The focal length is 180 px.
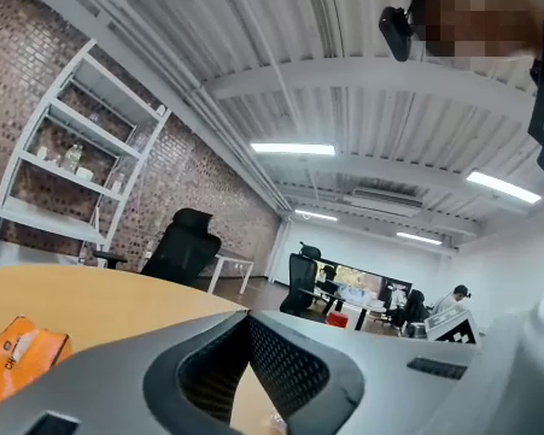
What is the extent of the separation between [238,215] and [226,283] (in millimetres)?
1532

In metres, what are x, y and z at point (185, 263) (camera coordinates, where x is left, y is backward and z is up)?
(0.532, -1.034, -0.287)

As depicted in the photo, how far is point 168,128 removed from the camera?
6.714 feet

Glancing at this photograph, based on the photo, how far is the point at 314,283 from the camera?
2.018 metres

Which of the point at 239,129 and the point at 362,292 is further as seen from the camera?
the point at 239,129

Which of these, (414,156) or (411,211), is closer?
(414,156)

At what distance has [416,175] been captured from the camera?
2.440m

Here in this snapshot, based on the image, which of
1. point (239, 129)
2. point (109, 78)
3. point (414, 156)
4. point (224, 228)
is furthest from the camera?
point (224, 228)

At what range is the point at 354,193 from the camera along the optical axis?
11.624 ft

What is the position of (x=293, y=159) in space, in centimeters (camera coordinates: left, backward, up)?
(-41.7, -334.5, 108.2)

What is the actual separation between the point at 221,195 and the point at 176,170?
1125 millimetres

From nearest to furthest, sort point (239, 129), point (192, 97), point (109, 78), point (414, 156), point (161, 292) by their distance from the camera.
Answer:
point (161, 292) < point (109, 78) < point (192, 97) < point (414, 156) < point (239, 129)

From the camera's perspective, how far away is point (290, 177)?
4.494 m

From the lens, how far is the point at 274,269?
5.424m

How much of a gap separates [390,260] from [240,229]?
4.140 meters

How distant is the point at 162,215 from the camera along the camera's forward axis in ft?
7.452

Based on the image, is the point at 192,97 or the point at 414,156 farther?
the point at 414,156

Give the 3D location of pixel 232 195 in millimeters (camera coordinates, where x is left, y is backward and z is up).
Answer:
(813, -3671, 449)

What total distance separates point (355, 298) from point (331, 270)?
3443mm

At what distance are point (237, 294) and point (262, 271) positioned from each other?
8.786 ft

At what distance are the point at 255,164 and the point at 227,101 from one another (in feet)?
4.227

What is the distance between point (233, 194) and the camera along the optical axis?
370.7 cm

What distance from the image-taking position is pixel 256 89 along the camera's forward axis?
178.9 cm
